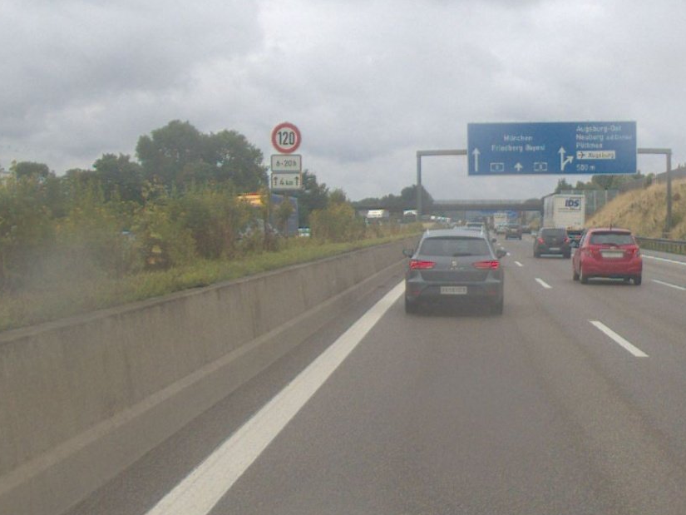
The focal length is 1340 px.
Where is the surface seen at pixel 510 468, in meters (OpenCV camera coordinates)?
(1.07, 1.28, 8.50)

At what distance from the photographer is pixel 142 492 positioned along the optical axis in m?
7.85

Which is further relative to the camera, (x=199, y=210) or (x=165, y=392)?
(x=199, y=210)

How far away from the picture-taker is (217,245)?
22472 mm

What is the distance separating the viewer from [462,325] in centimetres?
2058

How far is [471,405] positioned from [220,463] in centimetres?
323

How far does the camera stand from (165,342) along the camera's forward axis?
10.1 meters

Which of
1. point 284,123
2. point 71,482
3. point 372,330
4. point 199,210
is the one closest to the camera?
point 71,482

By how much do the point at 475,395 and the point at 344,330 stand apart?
753 centimetres

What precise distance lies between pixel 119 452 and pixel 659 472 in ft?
10.9

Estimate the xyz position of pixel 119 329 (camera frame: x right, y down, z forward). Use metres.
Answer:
(-1.43, 0.44, 8.90)

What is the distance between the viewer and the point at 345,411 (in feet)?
36.4

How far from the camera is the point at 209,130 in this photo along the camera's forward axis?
3372cm

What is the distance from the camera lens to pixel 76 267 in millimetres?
14592

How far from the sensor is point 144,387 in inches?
367

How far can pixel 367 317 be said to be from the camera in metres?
22.3

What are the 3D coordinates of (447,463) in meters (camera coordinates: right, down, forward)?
(0.68, 1.27, 8.70)

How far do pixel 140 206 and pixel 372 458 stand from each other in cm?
981

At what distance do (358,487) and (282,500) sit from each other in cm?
48

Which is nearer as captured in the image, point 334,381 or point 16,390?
point 16,390

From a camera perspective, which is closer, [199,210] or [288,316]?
[288,316]

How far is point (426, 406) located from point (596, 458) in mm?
2729

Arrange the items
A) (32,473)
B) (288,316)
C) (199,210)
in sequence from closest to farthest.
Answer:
1. (32,473)
2. (288,316)
3. (199,210)
